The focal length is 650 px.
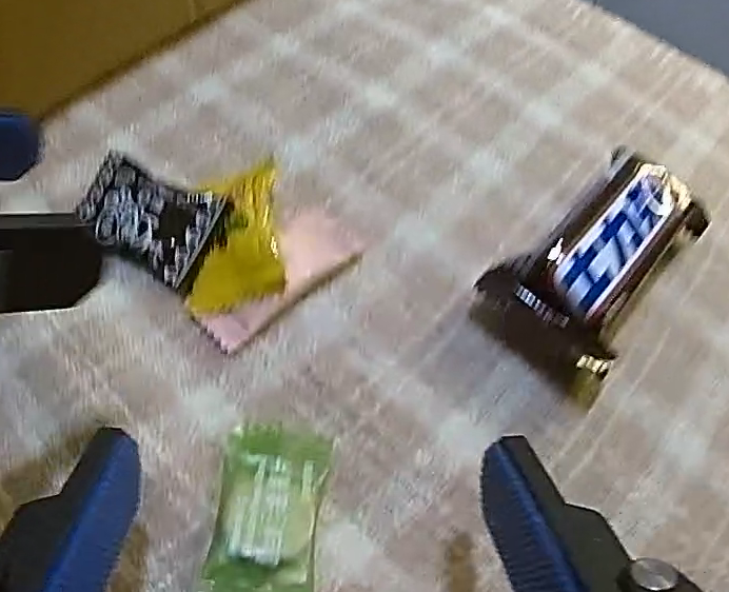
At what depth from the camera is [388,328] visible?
17.4 cm

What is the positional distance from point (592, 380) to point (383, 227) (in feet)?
0.25

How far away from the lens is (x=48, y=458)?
145mm

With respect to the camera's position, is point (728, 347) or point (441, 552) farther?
point (728, 347)

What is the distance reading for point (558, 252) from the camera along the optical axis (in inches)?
6.48

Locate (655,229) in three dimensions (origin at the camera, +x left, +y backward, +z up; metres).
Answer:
(-0.083, -0.170, 0.018)

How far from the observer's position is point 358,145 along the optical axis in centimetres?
21.0

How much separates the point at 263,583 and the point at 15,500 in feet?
0.22

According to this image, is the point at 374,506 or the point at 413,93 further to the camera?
the point at 413,93

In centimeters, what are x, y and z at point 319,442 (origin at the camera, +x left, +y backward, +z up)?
(1.1, -15.4, -3.6)

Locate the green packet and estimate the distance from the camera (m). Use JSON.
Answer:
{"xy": [269, 525], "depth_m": 0.138}

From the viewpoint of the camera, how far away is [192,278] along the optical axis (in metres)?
0.17

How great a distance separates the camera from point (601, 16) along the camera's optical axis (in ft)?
0.86

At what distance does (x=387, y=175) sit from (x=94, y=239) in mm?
112

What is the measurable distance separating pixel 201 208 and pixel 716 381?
158 mm

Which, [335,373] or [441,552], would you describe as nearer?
[441,552]

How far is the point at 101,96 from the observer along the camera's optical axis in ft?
0.73

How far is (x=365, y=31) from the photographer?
0.810 ft
